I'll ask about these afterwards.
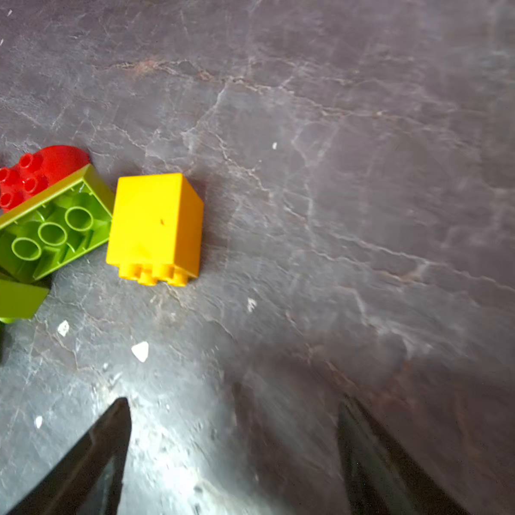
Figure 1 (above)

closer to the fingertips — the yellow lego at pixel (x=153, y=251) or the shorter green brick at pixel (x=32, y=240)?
The yellow lego.
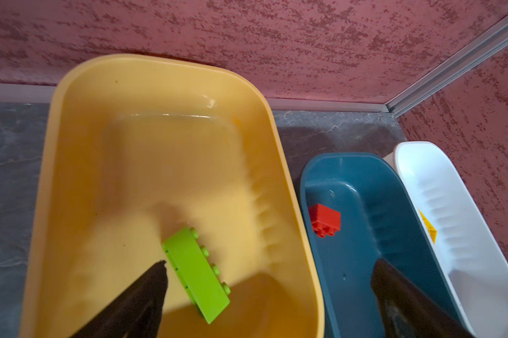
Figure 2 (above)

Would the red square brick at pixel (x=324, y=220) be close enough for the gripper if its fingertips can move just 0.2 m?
Yes.
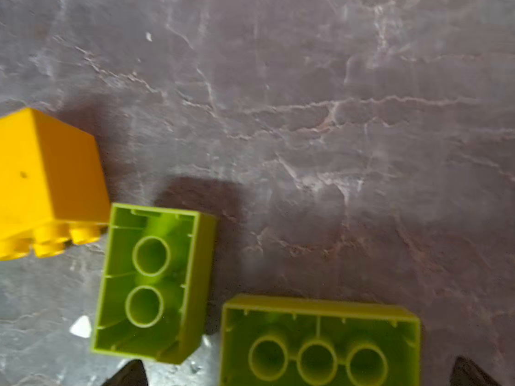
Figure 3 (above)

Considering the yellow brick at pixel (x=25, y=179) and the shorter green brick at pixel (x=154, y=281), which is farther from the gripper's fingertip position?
The yellow brick.
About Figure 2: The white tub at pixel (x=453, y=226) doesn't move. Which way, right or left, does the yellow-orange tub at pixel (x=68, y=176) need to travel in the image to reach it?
Right.
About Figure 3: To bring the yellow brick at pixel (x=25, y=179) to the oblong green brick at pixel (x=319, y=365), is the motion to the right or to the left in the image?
Right.
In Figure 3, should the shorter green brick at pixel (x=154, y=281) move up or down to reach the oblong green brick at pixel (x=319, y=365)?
Down.
